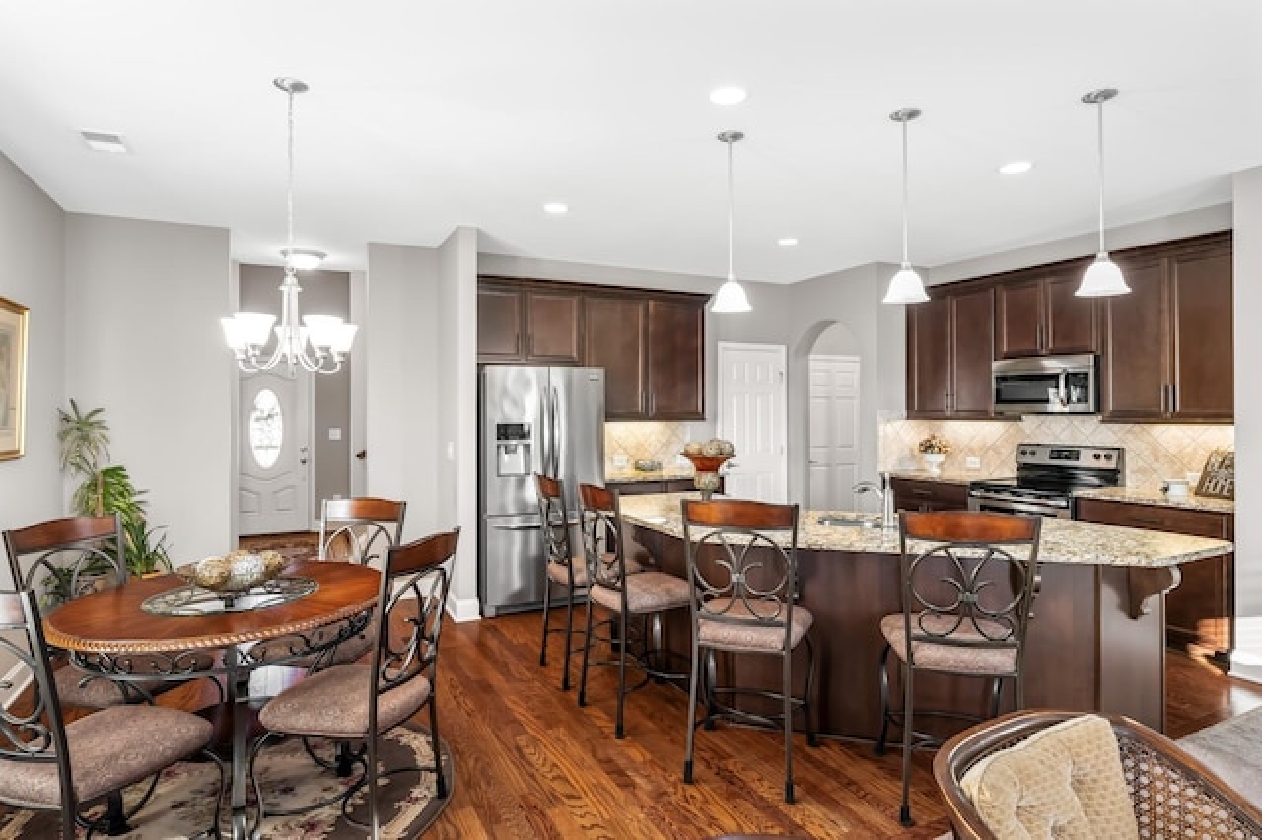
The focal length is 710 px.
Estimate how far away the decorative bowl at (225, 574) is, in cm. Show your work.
Opposite edges: (188, 582), (287, 560)
True size ≈ 34.3 cm
Apparent size = √((287 - 188)² + (582 - 560)²) = 101 px
Distance from the camera = focal length × true size / apparent size = 710 × 34.3 / 101 = 241.1 cm
